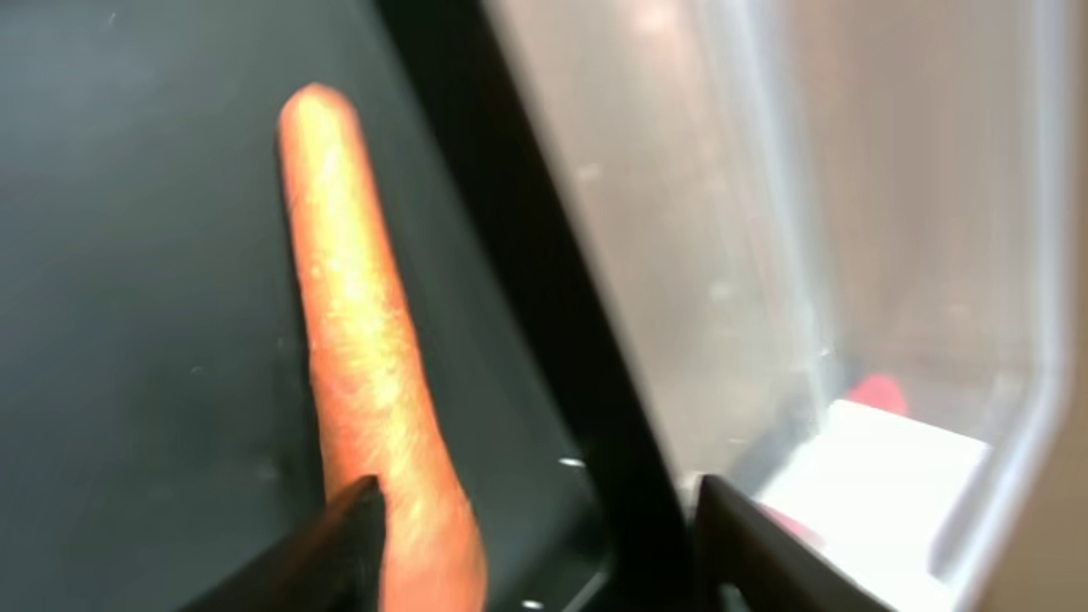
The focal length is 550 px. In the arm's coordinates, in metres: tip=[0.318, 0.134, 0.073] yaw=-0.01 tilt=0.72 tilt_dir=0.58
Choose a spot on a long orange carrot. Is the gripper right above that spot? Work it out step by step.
Long orange carrot: pixel (334, 220)
Spot straight below the gripper: (372, 401)
Gap right in the image ≈ -0.017 m
Gap up in the image ≈ 0.052 m
Image right, in the arm's axes = (cos(yaw), sin(yaw)) = (cos(-0.01), sin(-0.01)) = (1.000, -0.010)
Image up, in the arm's axes = (-sin(yaw), cos(yaw)) = (0.010, 1.000)
Move = gap right · image right + gap up · image up = -0.017 · (1.000, -0.010) + 0.052 · (0.010, 1.000) = (-0.016, 0.052) m
New position = tip + move = (0.318, 0.134) + (-0.016, 0.052) = (0.302, 0.186) m
Distance to move = √((-0.016)² + 0.052²) = 0.054 m
Lined up (within 0.02 m)? 0.054 ≥ 0.02, so no
